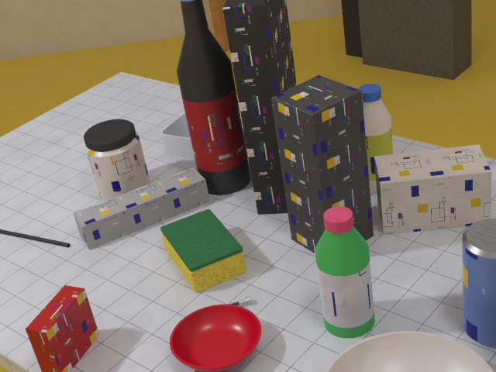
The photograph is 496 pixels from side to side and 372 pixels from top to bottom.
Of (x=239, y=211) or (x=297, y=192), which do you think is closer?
(x=297, y=192)

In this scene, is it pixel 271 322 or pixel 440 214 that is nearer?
pixel 271 322

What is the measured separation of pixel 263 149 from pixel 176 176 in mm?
162

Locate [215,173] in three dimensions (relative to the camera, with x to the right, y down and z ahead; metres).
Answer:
(-0.046, -0.017, 1.155)

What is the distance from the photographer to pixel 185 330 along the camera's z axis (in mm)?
909

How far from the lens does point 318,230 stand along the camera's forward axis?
38.94 inches

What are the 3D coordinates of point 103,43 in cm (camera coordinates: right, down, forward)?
(-73.9, -73.1, 413.7)

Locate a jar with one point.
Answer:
[115,158]

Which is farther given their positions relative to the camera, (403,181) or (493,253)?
(403,181)

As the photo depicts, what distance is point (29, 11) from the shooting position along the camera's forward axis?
4.058 metres

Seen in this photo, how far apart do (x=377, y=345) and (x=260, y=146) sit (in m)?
0.335

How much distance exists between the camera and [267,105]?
3.355 ft

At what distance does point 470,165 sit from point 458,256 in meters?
0.114

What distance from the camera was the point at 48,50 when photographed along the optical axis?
4.168 metres

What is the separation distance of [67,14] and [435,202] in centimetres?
338.0

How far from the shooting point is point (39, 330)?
33.79 inches

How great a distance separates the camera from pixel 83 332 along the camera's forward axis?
0.917m

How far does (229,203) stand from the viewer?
115.1 cm
